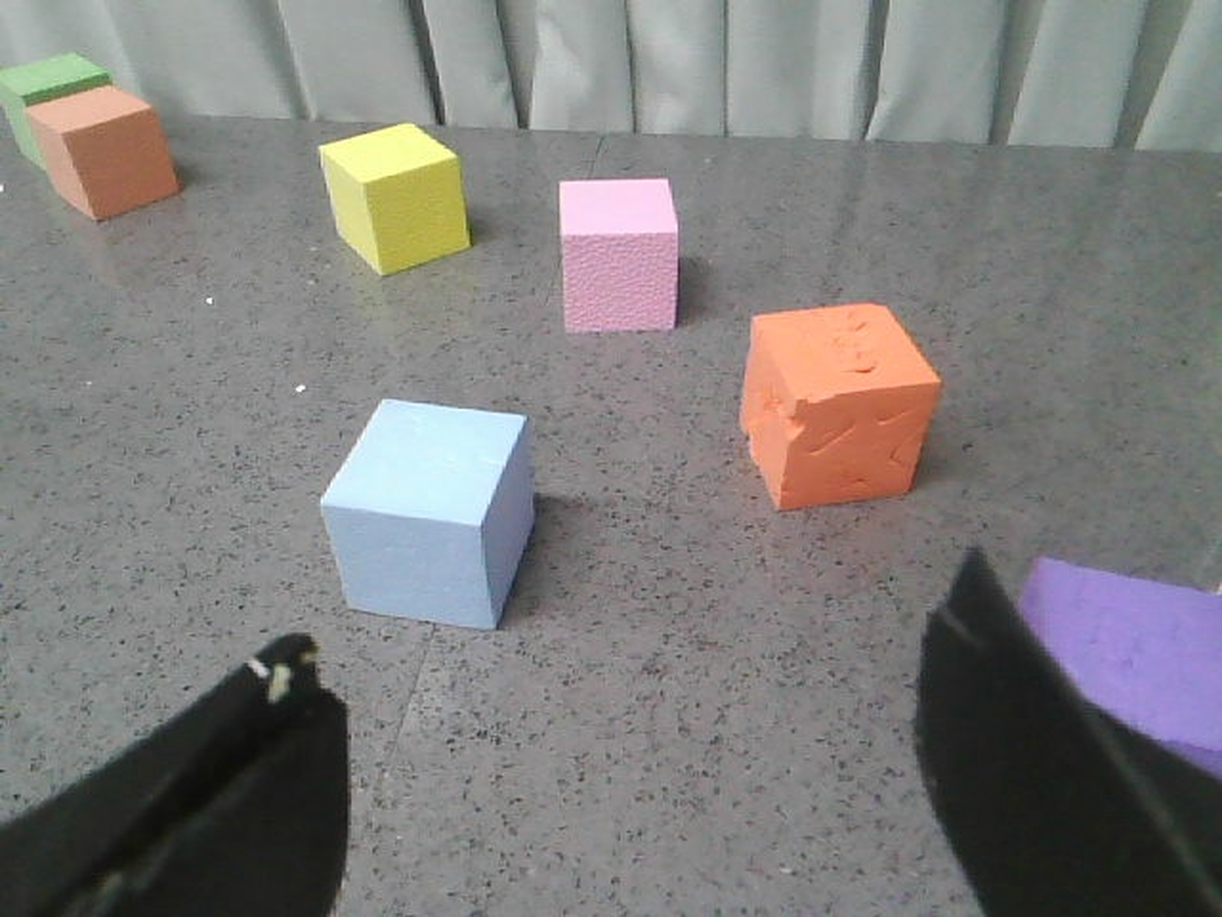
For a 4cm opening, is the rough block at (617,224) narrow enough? No.
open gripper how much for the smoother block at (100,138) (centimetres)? That'd be about 8.0cm.
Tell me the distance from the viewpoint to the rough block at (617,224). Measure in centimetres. Close to 48.2cm.
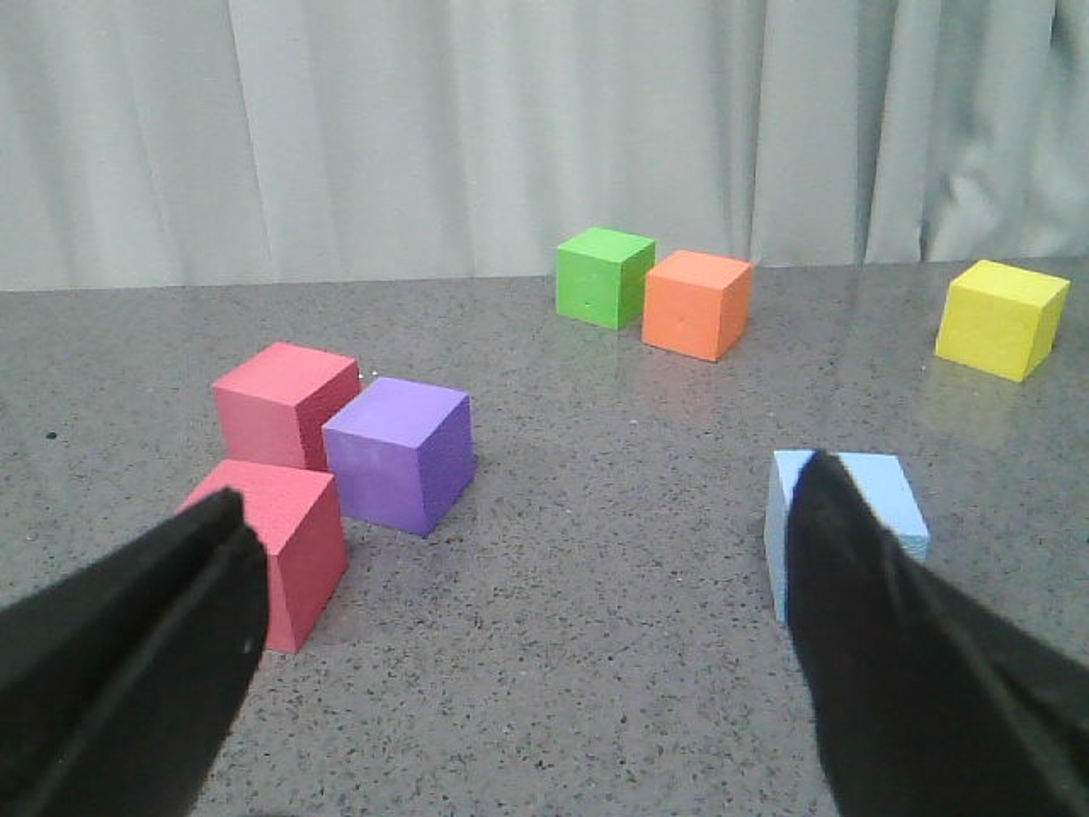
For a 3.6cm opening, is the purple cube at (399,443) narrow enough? No.
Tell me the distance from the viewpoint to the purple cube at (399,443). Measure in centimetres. Close to 43.7cm.
